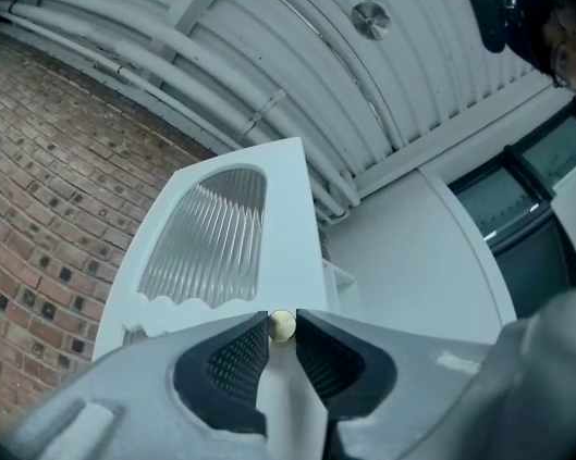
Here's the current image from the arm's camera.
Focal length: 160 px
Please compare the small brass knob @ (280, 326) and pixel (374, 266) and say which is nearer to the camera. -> small brass knob @ (280, 326)
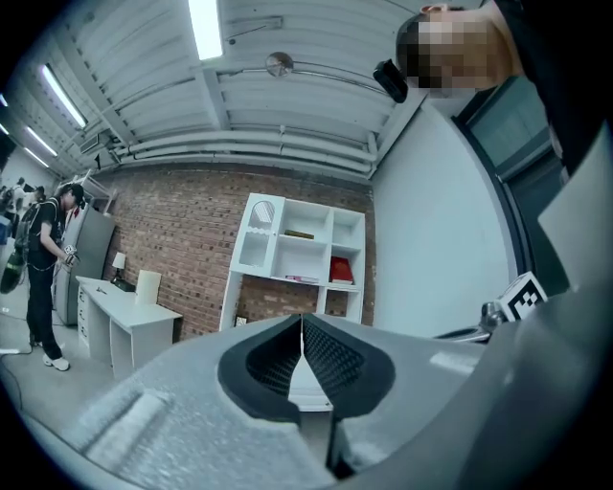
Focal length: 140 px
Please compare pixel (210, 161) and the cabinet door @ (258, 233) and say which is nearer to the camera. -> cabinet door @ (258, 233)
